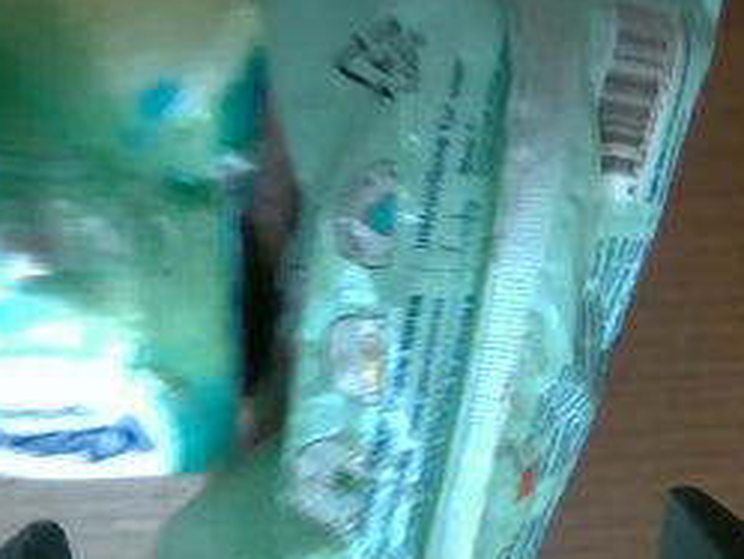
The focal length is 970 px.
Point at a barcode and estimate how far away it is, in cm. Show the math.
Position in the image: (643, 61)
Edges: (624, 172), (653, 7)
Size in pixels = √((653 - 624)² + (172 - 7)²) = 168 px
Physical size ≈ 2.3 cm
Depth = focal length × physical size / size in pixels = 970 × 2.3 / 168 = 13.3 cm
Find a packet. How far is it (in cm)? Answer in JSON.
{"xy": [485, 25], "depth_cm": 11.4}
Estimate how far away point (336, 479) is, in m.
0.12
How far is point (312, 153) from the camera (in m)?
0.11
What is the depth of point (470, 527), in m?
0.14
